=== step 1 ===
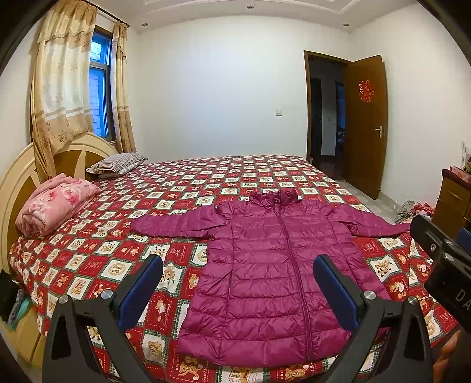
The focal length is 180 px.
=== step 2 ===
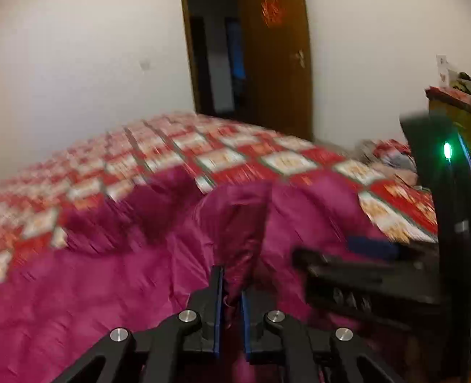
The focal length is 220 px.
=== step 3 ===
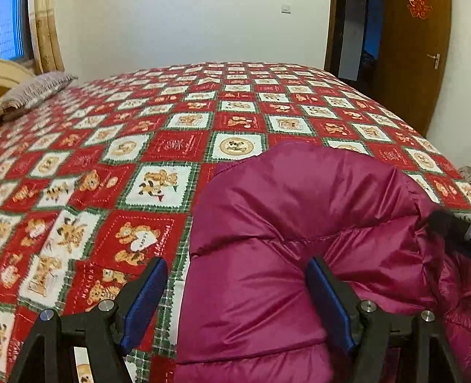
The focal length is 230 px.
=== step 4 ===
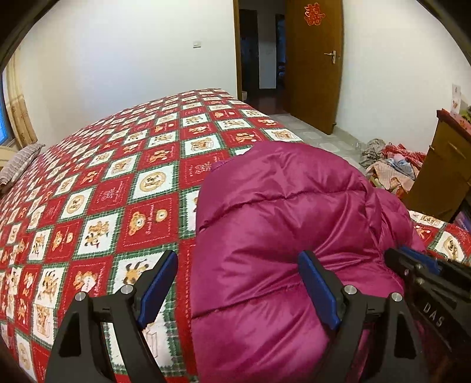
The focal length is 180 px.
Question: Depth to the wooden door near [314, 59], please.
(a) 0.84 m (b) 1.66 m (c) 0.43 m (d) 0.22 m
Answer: b

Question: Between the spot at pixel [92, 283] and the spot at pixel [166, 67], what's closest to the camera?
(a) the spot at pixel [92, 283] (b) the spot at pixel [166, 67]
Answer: a

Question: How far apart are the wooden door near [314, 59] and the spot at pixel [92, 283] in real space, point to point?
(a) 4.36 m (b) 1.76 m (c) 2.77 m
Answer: c

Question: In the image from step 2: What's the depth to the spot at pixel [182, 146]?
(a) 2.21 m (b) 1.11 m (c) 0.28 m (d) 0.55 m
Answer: d

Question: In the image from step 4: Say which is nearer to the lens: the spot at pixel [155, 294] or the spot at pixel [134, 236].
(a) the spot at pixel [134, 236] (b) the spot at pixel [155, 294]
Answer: b

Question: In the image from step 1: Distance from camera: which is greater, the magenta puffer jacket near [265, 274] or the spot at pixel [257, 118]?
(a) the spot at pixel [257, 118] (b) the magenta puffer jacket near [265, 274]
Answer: a

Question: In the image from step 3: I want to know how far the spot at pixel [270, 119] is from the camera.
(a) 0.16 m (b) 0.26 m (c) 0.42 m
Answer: c

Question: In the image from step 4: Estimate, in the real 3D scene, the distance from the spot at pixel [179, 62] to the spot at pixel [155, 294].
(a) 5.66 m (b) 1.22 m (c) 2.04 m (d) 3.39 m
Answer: c

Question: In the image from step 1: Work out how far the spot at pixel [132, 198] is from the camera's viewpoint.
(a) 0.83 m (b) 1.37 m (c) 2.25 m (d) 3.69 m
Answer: a

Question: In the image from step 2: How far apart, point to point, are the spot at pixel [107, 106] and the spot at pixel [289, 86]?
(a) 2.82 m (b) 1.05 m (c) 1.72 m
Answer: c

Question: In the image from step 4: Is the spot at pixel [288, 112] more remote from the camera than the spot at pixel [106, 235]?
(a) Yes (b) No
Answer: a

